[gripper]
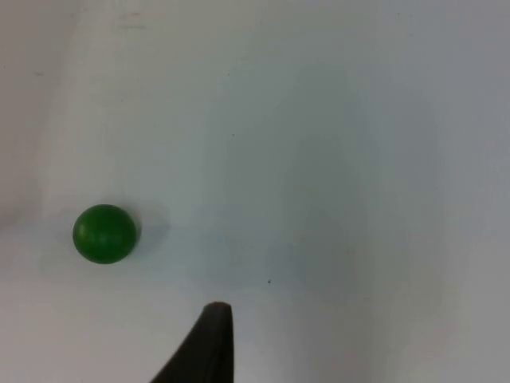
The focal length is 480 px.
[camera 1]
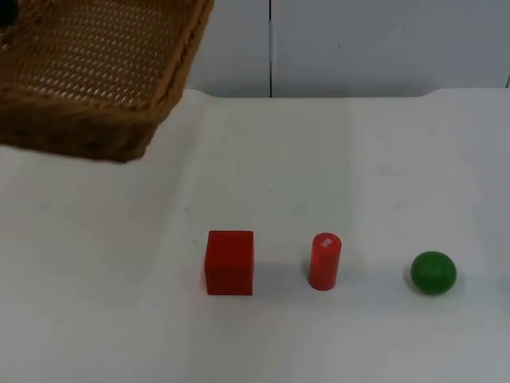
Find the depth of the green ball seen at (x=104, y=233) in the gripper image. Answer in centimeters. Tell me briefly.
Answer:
About 34.7 cm.
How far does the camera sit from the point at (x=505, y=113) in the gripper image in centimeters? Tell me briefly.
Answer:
Somewhere near 40.3 cm.
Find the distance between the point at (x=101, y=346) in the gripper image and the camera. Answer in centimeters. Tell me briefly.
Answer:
About 36.1 cm.
